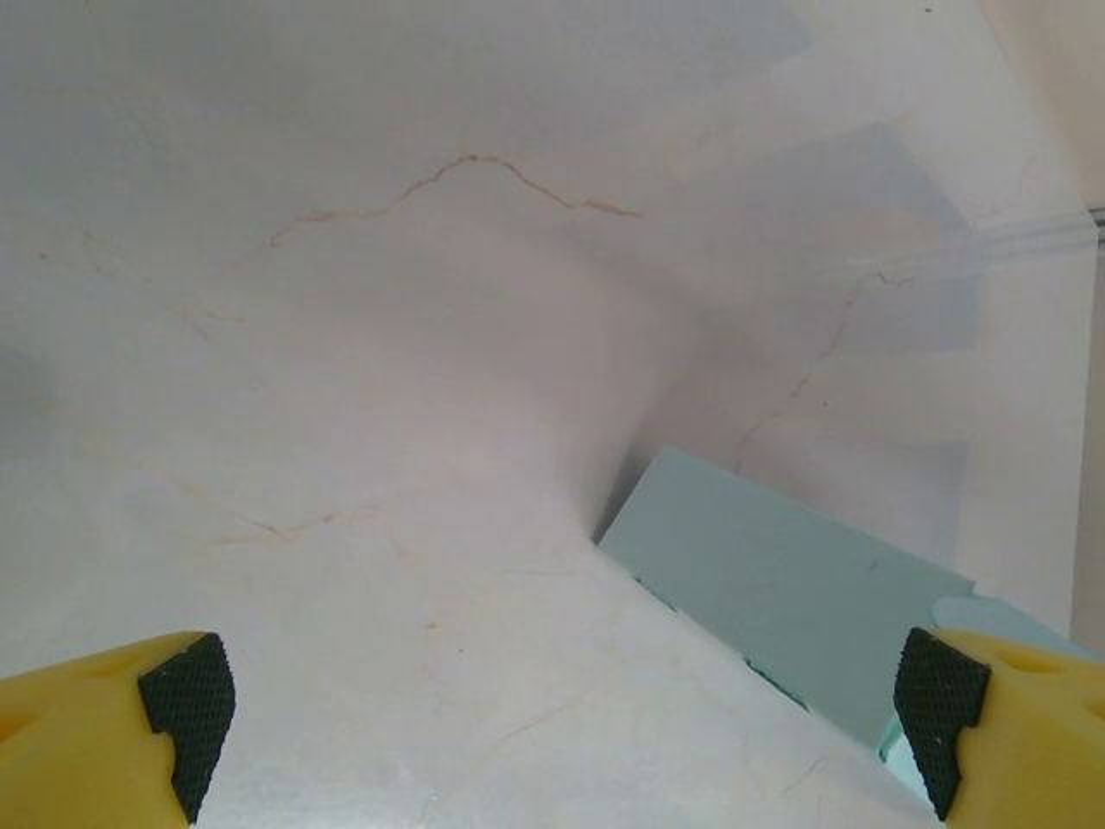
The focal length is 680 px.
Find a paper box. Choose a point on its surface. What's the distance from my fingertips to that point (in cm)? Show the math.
Where the fingertips would meet: at (564, 666), depth ≈ 9.4 cm
Paper box: at (786, 596), depth ≈ 17.0 cm
Forward = object depth - fingertip depth = 17.0 - 9.4 = 7.6 cm
Right of the fingertips ≈ 5.7 cm
Down from the fingertips ≈ 1.1 cm
Total distance = √(forward² + right² + down²) = √(7.6² + 5.7² + 1.1²) = 9.6 cm
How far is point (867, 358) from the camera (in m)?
0.347
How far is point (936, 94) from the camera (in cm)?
40.5
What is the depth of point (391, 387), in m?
0.173
